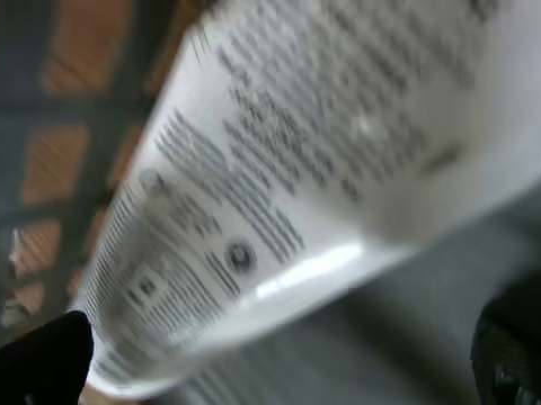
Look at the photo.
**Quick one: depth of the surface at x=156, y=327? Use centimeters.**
The depth is 10.3 cm.

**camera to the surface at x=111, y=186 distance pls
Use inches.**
Its depth is about 4.4 in.

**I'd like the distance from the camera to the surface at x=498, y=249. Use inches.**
Around 3.7 in.

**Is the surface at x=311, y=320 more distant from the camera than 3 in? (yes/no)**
Yes.

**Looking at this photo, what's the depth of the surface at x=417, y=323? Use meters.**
The depth is 0.114 m.

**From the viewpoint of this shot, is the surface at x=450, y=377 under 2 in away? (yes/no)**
No.

